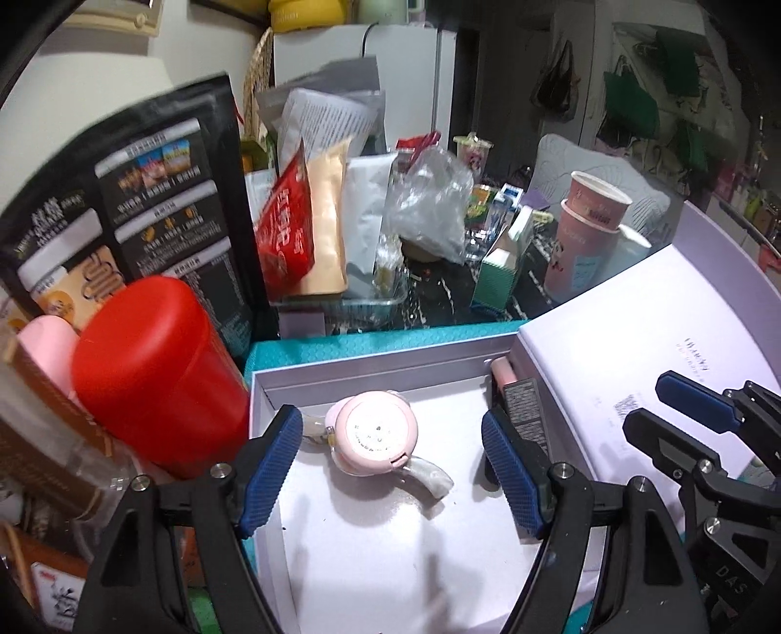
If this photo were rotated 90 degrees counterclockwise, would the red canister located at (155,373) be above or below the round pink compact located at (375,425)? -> Below.
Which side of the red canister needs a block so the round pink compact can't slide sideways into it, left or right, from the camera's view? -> Right.
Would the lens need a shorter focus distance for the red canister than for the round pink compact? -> Yes.
